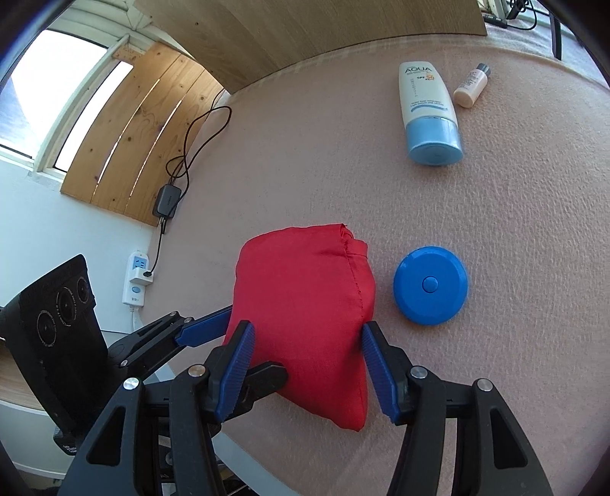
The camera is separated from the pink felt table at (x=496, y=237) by 11.4 cm.
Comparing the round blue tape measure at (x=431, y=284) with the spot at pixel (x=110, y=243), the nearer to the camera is the round blue tape measure at (x=431, y=284).
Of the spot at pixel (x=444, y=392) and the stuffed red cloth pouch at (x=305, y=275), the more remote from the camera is the stuffed red cloth pouch at (x=305, y=275).
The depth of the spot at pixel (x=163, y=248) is 40.9 cm.
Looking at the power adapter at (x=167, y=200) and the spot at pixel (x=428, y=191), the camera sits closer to the spot at pixel (x=428, y=191).
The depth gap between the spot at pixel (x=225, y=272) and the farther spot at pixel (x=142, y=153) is 15.1 cm.
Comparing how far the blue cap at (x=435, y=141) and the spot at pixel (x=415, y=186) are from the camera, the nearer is the blue cap at (x=435, y=141).
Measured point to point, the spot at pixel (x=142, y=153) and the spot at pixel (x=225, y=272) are 43.1 cm apart.
